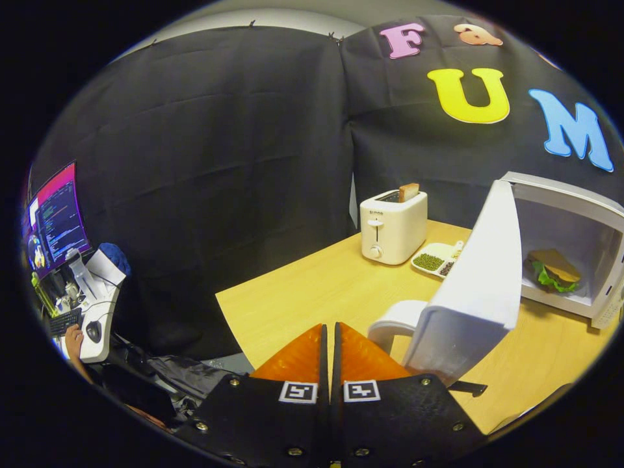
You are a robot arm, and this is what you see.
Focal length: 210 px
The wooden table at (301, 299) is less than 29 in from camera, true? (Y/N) Y
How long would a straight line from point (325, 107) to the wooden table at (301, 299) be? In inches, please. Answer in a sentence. Between point (325, 107) and the wooden table at (301, 299), the distance is 34.2 in.
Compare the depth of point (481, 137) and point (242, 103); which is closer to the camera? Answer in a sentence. Weighing point (481, 137) against point (242, 103) for camera distance, the nearer is point (481, 137).
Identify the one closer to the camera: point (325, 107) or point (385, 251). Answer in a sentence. Of point (325, 107) and point (385, 251), the camera is closer to point (385, 251).
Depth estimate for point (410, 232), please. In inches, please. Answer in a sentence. The camera sees point (410, 232) at a depth of 18.1 in.
